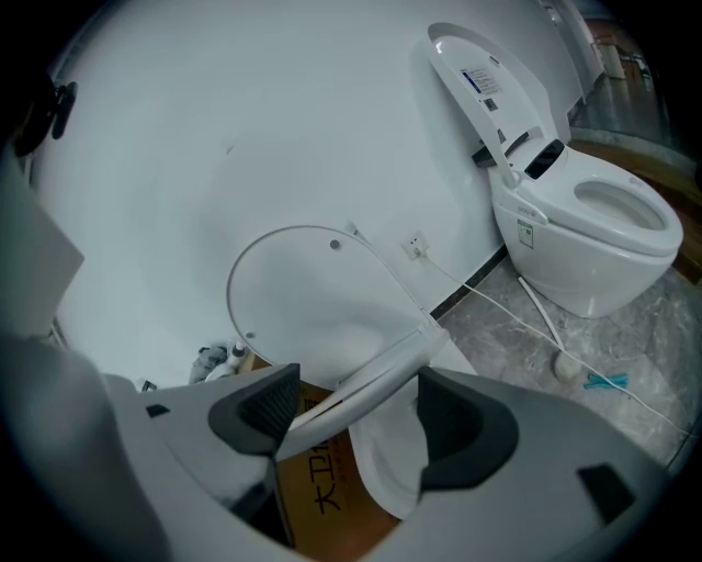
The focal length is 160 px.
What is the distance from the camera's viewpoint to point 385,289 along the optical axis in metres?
0.311

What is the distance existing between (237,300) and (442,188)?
65.7cm

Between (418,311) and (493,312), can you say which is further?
(493,312)

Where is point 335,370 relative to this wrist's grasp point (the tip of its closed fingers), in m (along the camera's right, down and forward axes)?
(-0.041, 0.175, 0.302)

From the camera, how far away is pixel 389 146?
382mm

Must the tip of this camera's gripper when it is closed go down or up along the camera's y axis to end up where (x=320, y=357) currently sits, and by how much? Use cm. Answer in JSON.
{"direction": "down", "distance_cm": 12.2}

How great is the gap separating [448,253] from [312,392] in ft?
2.362

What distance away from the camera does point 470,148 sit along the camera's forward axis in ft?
1.334

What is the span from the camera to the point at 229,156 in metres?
0.310

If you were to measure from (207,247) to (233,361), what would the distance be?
406 millimetres

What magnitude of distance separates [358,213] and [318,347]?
14.91 inches

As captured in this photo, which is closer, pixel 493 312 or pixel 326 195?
pixel 326 195

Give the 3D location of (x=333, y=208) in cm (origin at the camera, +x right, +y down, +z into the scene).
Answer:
(-5.4, -21.6, 44.3)

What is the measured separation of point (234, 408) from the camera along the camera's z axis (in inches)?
1.52

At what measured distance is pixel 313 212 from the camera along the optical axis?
437 mm

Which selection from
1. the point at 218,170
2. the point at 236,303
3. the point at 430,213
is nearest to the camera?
the point at 236,303

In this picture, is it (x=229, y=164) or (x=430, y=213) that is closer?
(x=229, y=164)

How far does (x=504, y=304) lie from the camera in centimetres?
58.3

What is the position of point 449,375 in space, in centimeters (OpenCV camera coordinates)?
(4.6, 4.4, 6.7)

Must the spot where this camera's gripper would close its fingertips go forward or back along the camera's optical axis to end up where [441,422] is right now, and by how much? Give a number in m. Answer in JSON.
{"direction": "back", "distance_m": 0.051}

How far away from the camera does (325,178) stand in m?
0.398

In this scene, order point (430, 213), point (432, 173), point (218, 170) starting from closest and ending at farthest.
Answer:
point (218, 170) → point (432, 173) → point (430, 213)

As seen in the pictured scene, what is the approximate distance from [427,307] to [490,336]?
30.6 centimetres

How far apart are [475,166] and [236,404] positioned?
0.779 m

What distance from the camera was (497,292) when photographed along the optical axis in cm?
63.4

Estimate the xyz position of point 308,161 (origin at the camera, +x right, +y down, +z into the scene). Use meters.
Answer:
(-0.116, -0.320, 0.368)

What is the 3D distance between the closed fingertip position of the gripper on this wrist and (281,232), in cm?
22.3
